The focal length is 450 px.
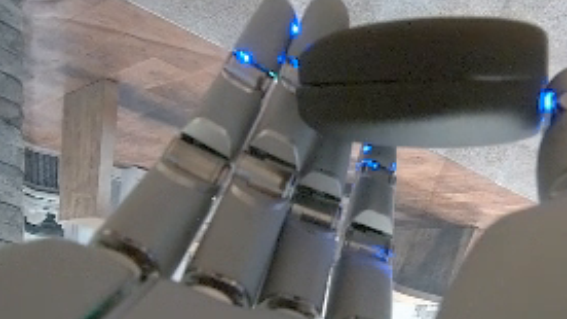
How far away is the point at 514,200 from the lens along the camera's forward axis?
55.7 cm

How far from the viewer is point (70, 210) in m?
0.578

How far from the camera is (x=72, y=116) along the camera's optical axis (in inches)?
21.18

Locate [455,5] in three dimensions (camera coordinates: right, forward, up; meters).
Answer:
(0.187, 0.477, 0.153)

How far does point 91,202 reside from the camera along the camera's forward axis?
1.885 ft

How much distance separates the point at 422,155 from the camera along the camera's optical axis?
53.9cm

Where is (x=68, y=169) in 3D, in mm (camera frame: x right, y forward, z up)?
(-229, 560, -13)

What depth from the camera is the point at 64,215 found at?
0.580 meters

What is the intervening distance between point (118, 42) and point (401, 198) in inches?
13.76

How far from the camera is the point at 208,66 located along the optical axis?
0.512 metres

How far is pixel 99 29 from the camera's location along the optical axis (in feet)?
1.658

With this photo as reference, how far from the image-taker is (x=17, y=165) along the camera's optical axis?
56.2 centimetres

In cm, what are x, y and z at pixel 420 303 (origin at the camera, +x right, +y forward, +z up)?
(19.7, 61.6, -19.1)
